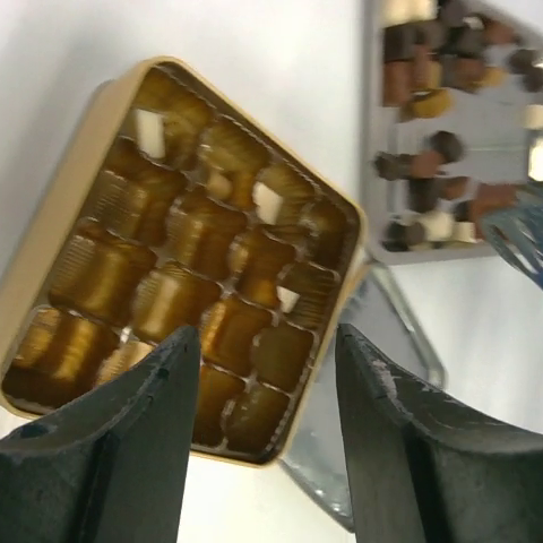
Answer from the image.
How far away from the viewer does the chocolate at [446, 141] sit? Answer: 0.461 meters.
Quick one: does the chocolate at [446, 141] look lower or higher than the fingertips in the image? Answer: Higher.
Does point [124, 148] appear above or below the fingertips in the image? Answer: Above.
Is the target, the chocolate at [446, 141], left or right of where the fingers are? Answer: Right.
